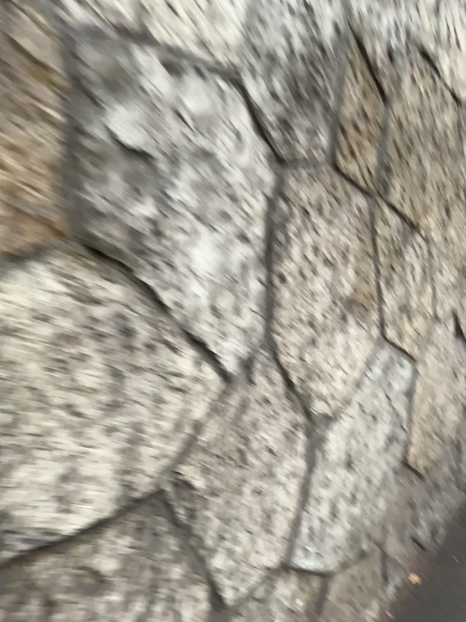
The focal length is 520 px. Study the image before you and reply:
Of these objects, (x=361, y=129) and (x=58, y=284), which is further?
(x=361, y=129)

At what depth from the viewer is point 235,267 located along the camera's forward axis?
0.90 m

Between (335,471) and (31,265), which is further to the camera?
(335,471)

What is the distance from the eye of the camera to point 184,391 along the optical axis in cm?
84

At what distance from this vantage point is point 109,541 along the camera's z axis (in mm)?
760

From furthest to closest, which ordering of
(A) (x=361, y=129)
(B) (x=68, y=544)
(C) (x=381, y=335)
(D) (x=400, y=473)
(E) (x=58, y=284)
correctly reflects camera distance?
(D) (x=400, y=473)
(C) (x=381, y=335)
(A) (x=361, y=129)
(B) (x=68, y=544)
(E) (x=58, y=284)

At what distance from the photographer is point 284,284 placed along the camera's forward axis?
1030 mm

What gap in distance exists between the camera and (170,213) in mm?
774

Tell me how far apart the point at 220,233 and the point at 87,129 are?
29 centimetres

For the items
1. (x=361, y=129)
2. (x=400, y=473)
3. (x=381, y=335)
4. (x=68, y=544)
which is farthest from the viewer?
(x=400, y=473)

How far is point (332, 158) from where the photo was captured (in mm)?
1117

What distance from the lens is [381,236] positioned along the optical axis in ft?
4.36

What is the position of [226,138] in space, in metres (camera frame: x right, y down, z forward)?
(-0.01, -0.28, 0.86)

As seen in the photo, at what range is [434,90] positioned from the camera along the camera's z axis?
1519 millimetres

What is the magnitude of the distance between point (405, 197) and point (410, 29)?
1.40 ft

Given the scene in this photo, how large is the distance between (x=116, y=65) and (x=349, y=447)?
3.41ft

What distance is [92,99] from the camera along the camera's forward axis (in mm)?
647

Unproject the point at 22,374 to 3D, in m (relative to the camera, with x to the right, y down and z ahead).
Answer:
(-0.25, 0.08, 0.62)

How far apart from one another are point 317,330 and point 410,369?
0.60 m

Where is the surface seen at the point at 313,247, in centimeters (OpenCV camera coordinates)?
(17, -12, 109)

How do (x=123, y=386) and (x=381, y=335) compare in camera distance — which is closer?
(x=123, y=386)

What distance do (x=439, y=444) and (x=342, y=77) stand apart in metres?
1.17

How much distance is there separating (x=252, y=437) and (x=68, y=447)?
0.41 meters
